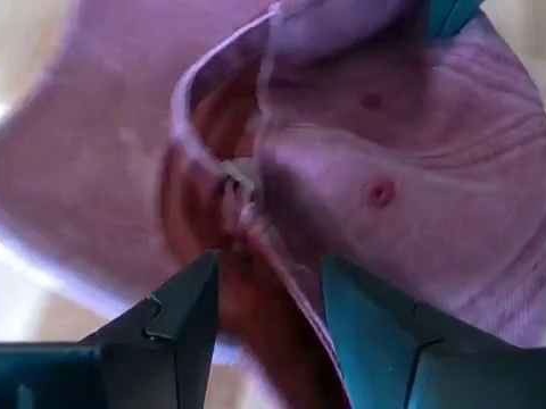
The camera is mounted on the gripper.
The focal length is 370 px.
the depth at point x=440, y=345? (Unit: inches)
2.4 inches

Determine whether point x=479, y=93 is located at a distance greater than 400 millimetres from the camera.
no

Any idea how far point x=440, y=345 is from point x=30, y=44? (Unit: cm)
23.7 centimetres

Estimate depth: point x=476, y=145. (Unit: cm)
15.5 centimetres

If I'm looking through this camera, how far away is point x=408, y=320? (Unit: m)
0.068 metres

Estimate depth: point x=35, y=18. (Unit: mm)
201 millimetres

